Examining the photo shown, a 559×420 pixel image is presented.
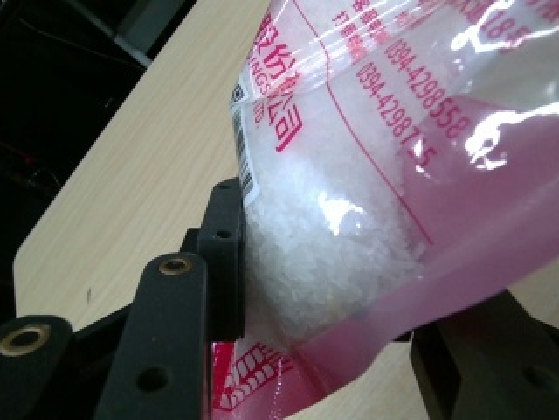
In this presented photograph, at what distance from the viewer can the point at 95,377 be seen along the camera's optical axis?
0.201ft

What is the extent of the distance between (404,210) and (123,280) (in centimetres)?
30.8

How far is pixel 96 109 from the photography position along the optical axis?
1.522 meters

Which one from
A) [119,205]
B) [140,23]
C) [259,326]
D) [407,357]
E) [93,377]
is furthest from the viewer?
[140,23]

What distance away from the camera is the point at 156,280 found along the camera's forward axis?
0.069m

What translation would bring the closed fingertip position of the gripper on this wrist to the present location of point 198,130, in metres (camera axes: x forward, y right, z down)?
(0.238, -0.082, -0.076)

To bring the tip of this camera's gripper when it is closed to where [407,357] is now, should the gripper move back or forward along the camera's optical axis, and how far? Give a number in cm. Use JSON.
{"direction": "forward", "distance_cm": 5.8}

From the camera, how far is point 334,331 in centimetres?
6.9

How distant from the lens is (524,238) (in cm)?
5.1

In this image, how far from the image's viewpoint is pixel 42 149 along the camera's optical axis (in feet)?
5.157

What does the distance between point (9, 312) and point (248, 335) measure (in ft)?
4.671

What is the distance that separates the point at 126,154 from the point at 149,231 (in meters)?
0.133

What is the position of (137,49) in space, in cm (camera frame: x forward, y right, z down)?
(152.0, -57.8, -64.9)

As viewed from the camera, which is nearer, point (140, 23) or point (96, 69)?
point (140, 23)

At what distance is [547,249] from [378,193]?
0.025 meters

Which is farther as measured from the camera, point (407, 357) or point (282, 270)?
point (407, 357)

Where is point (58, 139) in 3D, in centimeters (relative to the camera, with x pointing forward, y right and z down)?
(156.0, -92.6, -29.7)

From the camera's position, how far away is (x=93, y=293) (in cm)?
34.1

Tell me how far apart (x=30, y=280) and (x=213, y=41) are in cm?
34.4

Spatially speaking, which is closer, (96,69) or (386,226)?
(386,226)

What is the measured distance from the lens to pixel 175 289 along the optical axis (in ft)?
0.220

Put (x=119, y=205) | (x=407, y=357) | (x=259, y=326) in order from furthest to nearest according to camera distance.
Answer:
(x=119, y=205) → (x=407, y=357) → (x=259, y=326)

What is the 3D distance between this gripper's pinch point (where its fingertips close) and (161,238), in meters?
0.228

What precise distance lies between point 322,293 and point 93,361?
4.2 cm

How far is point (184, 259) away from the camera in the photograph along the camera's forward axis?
0.075m

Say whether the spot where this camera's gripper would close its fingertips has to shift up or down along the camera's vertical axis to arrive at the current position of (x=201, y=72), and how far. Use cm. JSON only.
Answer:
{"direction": "up", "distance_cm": 14.5}

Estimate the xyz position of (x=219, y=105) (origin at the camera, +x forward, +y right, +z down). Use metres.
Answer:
(0.346, -0.055, -0.095)
